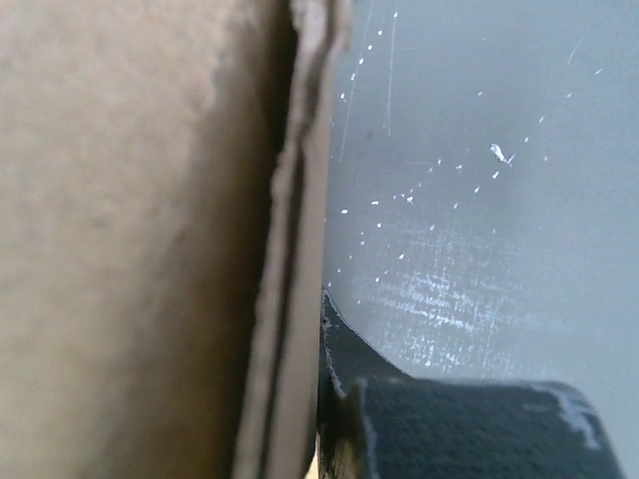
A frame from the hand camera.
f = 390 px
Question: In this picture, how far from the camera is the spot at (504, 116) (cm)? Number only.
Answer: 19.1

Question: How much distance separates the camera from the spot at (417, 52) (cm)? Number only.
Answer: 19.4

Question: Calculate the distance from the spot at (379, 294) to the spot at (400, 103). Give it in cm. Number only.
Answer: 9.7

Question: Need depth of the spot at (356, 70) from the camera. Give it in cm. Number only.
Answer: 19.7

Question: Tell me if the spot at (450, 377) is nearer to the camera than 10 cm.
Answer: No.

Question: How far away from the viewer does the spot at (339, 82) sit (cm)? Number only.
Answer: 19.8

